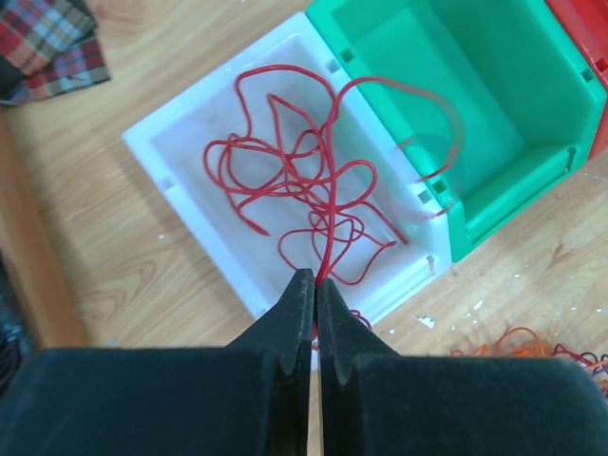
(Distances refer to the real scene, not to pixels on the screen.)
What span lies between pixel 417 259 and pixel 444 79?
14.4 centimetres

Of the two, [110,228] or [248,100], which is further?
[110,228]

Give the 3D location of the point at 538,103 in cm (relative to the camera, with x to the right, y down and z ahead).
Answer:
(15.9, -8.5, 27.2)

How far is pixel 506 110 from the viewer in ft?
1.003

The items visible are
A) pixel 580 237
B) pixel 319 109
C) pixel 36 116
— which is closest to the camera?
pixel 319 109

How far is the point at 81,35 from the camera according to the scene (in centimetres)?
28.9

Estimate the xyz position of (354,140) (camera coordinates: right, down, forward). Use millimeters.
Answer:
(31, -53, 248)

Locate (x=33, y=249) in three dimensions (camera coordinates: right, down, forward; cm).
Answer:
(-16.9, 1.3, 26.0)

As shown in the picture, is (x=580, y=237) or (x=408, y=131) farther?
(x=580, y=237)

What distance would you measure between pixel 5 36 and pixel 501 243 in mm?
380

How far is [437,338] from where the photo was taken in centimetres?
30.9

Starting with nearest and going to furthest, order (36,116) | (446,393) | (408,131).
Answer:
(446,393) < (408,131) < (36,116)

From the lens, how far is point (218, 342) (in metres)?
0.301

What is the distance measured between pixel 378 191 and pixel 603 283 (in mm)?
203

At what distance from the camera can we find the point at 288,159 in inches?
10.94

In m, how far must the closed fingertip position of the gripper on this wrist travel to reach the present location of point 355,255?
0.158

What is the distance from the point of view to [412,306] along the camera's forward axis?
0.309m

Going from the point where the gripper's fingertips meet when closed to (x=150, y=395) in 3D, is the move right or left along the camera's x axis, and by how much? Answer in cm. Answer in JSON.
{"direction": "left", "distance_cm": 1.7}

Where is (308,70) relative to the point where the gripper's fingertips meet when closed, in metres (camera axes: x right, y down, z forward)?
(-0.002, -0.105, 0.074)

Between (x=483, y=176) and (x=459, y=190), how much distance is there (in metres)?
0.022

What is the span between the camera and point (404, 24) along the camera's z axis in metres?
0.305

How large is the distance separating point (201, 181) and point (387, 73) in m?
0.158

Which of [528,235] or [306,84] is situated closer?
[306,84]

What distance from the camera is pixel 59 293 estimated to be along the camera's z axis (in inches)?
10.81

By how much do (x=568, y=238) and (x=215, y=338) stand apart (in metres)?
0.284

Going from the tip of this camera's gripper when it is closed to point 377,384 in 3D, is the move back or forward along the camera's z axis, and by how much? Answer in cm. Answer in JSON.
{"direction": "back", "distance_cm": 11.6}

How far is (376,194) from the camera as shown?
0.291 meters
